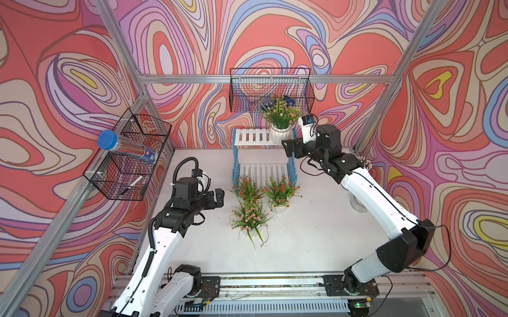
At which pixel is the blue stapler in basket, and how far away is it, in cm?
(289, 101), 87.2 cm
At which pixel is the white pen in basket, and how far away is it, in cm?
(140, 177), 76.3 cm
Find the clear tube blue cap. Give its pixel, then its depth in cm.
(108, 140), 63.8 cm
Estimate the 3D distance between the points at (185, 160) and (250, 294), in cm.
56.3
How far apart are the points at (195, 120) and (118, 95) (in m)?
0.388
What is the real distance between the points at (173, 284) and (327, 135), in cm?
62.6
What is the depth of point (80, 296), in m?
0.596
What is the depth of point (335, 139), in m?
0.548
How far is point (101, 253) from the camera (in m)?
0.700
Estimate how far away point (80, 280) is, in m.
0.612
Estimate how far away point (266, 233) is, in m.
0.868
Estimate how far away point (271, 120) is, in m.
0.795
